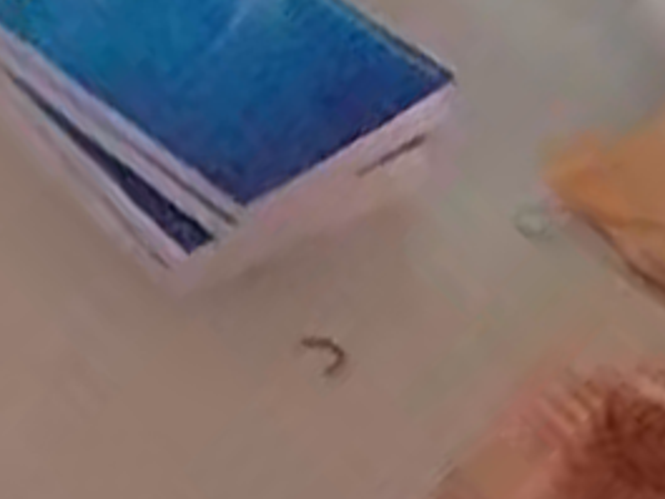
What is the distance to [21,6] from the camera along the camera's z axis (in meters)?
0.52

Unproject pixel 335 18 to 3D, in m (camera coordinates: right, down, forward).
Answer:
(0.000, -0.062, 0.522)

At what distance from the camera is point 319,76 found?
514 millimetres

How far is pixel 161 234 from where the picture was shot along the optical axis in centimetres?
47.9

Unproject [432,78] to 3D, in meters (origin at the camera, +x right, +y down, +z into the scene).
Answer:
(0.026, -0.044, 0.508)

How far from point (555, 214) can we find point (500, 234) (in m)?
0.01

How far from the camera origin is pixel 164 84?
52.0cm

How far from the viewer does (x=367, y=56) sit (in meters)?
0.52

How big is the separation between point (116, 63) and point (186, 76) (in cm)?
1.9

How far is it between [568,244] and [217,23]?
11.1 centimetres

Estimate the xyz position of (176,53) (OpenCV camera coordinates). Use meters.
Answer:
(-0.042, -0.053, 0.524)

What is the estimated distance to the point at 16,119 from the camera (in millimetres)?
512

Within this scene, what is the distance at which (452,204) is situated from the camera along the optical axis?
1.676 feet

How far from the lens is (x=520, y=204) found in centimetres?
51.6

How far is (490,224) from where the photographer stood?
20.11 inches
